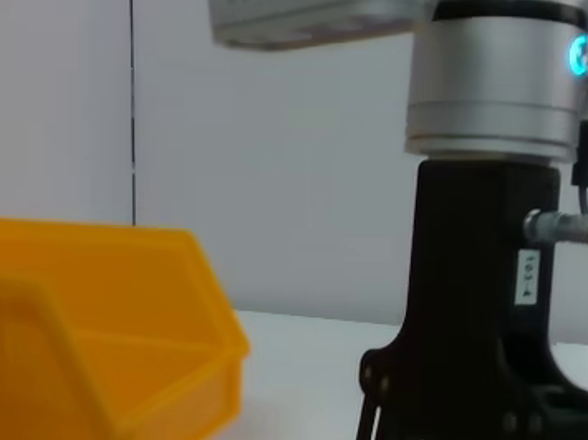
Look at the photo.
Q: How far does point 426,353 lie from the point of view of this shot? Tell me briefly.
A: The camera is separated from point 426,353 by 0.332 m.
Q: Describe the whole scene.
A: A yellow-orange plastic bin sits at the left on a white surface, partly cut off by the edge of the photo. On the right is a piece of robotic equipment with a black stand and a silver cylindrical part above it. Plain pale panels with a thin dark vertical seam form the background.
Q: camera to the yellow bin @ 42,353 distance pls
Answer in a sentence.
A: In camera coordinates, the yellow bin @ 42,353 has a depth of 0.412 m.
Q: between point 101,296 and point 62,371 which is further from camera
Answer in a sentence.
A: Checking point 101,296 against point 62,371, the farther from the camera turns out to be point 101,296.
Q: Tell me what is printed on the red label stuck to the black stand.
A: The label on the black stand is white, not red, and it appears to read 103-4.
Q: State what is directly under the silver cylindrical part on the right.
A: The black stand is directly under the silver cylindrical part.
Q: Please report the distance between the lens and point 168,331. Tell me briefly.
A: The scene depth at point 168,331 is 0.534 m.
